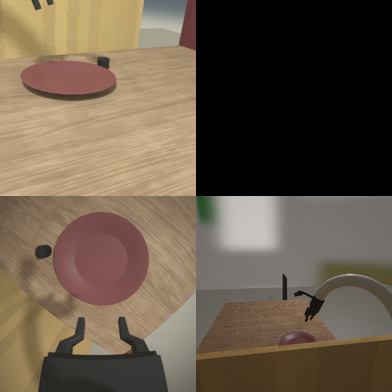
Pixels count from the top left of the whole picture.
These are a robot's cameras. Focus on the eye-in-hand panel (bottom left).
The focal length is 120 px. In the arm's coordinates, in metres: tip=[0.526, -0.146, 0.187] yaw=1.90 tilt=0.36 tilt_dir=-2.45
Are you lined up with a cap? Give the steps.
Cap: pixel (43, 251)
Spot straight below the gripper: (110, 280)
Offset right in the image ≈ -0.159 m
Offset up in the image ≈ 0.081 m
Image right, in the arm's axes = (cos(yaw), sin(yaw)) = (cos(1.90), sin(1.90)) = (-0.323, 0.946)
Image up, in the arm's axes = (-sin(yaw), cos(yaw)) = (-0.946, -0.323)
Move = offset right * image right + offset up * image up = -0.159 * (-0.323, 0.946) + 0.081 * (-0.946, -0.323) = (-0.025, -0.177) m
New position = tip + move = (0.526, -0.146) + (-0.025, -0.177) = (0.501, -0.323) m
Length of the move = sqrt((-0.025)^2 + (-0.177)^2) = 0.179 m
Lined up (within 0.02 m)? 0.179 >= 0.02, so no
